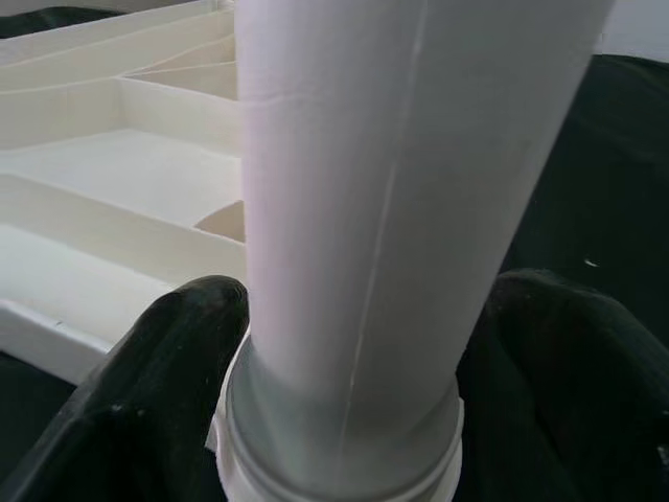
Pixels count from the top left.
Can you tell how far point (408, 360) is from the camera? Report lengths in millimetres. A rough figure will do. Don't use digits.
Sixty-one millimetres

Can you tell how far point (238, 369) is from the camera? Report lengths in millimetres. A rough figure will do. Don't use digits.
Eighty-two millimetres

Can you tell how far point (228, 442) is from the camera? Report lengths in millimetres. A rough figure will do. Don't use digits.
Eighty-seven millimetres

Can you tell how far point (217, 300) is from the camera? Report lengths in millimetres. A rough figure will do. Don't use digits.
Seventy-nine millimetres

Can you tell how far point (466, 325) is from the camera? Report lengths in millimetres. A rough figure will do. Don't use digits.
Sixty-three millimetres

Can you tell how far point (231, 298) is from the camera? Report lengths in millimetres. A rough figure will do. Don't use digits.
Eighty-three millimetres

Tell me how far it is between point (231, 298) and point (238, 369). Report lengths in millimetres. A rough figure will do. Don't use digits.
Fourteen millimetres

